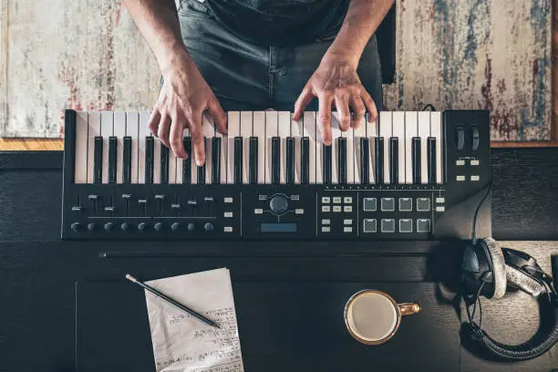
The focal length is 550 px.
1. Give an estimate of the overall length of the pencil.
Roughly 192 millimeters at its longest.
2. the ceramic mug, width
98 millimeters, roughly.
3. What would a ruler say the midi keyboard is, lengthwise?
Best guess, 784 millimeters.
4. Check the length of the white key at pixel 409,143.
About 133 millimeters.
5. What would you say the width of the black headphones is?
159 millimeters or so.
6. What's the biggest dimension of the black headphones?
It's 234 millimeters long.
